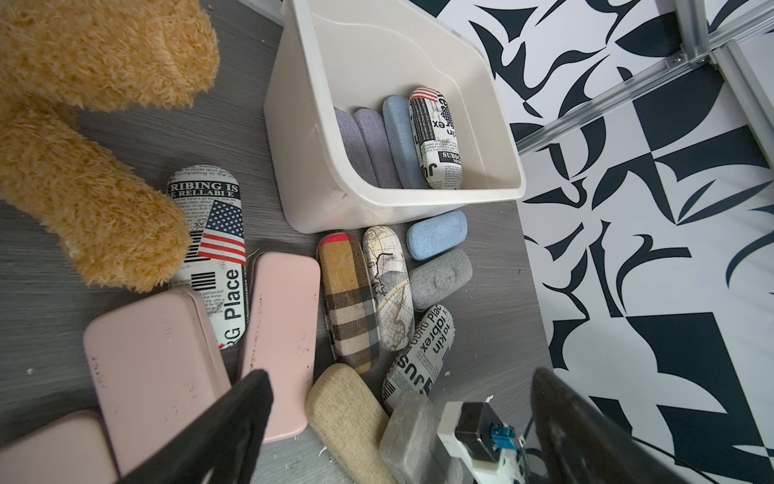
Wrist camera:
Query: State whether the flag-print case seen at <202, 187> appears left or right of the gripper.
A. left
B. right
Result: A. left
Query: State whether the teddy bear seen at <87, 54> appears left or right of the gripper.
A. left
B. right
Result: A. left
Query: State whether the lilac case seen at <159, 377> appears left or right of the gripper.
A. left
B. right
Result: A. left
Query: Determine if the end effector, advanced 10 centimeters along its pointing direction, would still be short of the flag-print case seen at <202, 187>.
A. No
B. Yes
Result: B. Yes
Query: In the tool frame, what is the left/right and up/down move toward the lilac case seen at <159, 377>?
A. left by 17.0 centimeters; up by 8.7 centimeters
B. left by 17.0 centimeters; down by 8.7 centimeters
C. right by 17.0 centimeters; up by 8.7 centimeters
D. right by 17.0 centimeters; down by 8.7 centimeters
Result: B. left by 17.0 centimeters; down by 8.7 centimeters
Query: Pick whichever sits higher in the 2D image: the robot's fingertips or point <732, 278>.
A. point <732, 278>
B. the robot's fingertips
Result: A. point <732, 278>
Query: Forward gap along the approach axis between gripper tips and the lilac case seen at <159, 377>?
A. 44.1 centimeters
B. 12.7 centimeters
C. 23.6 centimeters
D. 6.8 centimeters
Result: D. 6.8 centimeters
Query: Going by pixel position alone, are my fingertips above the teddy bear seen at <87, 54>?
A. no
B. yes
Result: A. no
